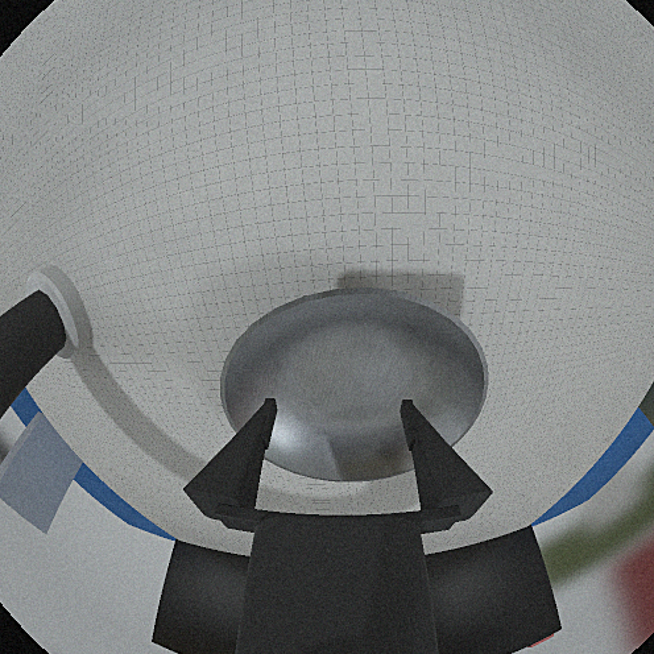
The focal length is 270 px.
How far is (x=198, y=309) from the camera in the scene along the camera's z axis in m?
0.17

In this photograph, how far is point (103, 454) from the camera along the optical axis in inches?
11.93

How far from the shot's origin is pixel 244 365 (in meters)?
0.15

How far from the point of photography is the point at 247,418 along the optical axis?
17.6cm

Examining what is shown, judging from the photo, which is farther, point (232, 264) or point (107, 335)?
point (107, 335)

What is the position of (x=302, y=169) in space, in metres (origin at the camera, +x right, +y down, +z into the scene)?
(-0.013, -0.081, 0.123)

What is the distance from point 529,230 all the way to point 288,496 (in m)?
0.36

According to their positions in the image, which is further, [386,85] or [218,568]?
[218,568]

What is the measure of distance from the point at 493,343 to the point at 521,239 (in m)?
0.08

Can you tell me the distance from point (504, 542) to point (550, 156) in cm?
87.1

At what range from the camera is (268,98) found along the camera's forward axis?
103 mm

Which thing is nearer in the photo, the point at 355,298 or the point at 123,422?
the point at 355,298

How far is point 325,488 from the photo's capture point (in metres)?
0.28

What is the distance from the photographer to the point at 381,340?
6.60 inches

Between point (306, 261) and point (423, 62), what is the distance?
0.13m

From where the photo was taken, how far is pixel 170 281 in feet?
0.51

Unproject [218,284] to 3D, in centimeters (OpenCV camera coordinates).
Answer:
(-6.7, -2.6, 15.7)
